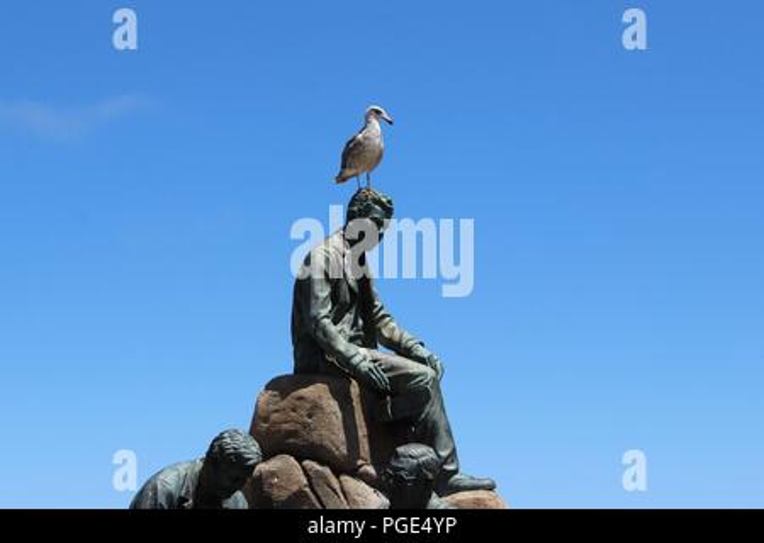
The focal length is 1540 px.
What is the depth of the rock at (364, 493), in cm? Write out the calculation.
Endpoints: (339, 476), (388, 507)
Real span ≈ 46.1 cm
Span in pixels = √((388 - 339)² + (507 - 476)²) = 58 px
Distance = focal length × real span / span in pixels = 1540 × 46.1 / 58 = 1224.0 cm
